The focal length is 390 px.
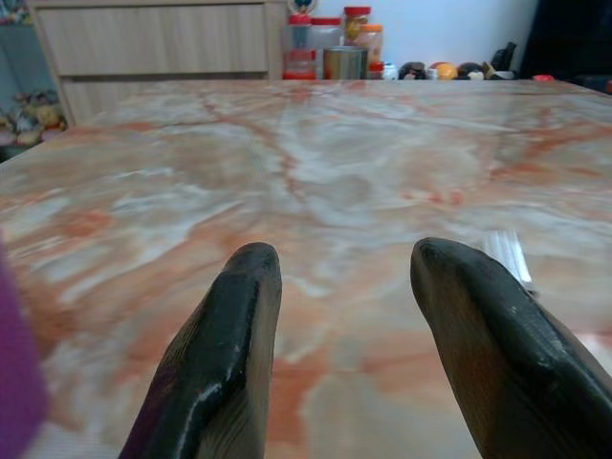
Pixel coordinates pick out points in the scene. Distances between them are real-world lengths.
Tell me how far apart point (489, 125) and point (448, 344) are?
0.533 m

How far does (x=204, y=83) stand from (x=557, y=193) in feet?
2.297

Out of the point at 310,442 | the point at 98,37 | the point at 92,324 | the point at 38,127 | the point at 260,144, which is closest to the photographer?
the point at 310,442

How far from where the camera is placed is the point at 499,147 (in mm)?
452

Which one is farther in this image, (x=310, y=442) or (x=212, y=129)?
(x=212, y=129)

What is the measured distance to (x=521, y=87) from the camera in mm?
797

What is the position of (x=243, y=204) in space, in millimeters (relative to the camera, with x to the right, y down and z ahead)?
(-53, -18, 332)

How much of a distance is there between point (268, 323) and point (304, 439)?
9.7 centimetres

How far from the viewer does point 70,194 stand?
0.355 m

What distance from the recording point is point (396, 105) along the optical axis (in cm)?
64.3

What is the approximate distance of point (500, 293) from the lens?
6.7 centimetres

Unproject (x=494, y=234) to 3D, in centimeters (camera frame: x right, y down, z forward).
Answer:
(14.1, 0.7, 28.4)

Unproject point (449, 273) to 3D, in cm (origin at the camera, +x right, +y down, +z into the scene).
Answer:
(3.0, 1.0, 7.9)

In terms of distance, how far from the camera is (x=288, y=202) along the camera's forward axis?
1.099ft

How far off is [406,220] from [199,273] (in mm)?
163

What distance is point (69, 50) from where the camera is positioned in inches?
38.60

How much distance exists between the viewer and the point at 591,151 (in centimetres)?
44.0

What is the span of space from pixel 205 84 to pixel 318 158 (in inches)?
19.36

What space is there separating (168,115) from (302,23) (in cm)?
73.6

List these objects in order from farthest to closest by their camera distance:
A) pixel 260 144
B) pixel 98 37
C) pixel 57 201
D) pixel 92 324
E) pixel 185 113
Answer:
pixel 98 37, pixel 185 113, pixel 260 144, pixel 57 201, pixel 92 324

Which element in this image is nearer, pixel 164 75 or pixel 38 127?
pixel 164 75

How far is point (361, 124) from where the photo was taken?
541mm

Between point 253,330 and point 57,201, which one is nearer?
point 253,330
